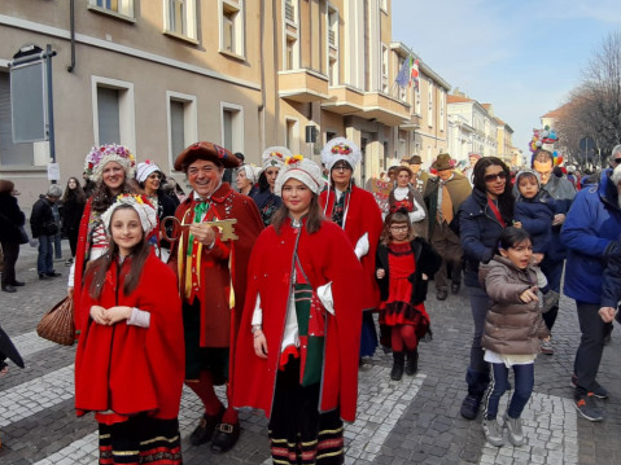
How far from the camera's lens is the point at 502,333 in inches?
137

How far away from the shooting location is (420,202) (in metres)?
6.89

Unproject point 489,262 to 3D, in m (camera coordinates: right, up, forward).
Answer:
(1.24, -0.20, 3.68)

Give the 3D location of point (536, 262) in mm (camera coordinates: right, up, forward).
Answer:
(1502, -196, 3567)

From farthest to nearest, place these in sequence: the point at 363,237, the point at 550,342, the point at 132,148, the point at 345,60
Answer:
the point at 345,60 > the point at 132,148 > the point at 550,342 > the point at 363,237

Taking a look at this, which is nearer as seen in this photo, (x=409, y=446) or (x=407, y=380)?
(x=409, y=446)

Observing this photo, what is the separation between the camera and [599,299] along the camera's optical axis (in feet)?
12.8

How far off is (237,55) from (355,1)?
12549 millimetres

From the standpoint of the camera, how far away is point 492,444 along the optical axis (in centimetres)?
355

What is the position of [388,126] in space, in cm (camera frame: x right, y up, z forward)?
(526, 732, 3537)

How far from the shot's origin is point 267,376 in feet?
9.25

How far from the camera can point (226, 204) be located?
3438 mm

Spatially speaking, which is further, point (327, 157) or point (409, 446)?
point (327, 157)

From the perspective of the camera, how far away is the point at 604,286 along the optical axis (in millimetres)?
3356

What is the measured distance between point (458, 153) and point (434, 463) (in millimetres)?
70493

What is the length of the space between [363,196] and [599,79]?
103ft

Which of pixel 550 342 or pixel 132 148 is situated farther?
pixel 132 148

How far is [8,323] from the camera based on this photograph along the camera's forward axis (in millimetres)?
6297

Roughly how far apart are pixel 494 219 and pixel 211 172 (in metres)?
2.20

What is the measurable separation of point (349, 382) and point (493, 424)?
53.0 inches

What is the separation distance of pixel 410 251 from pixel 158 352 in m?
2.89

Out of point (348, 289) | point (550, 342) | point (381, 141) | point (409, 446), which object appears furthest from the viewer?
point (381, 141)

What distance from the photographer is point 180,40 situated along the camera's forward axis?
16.8m
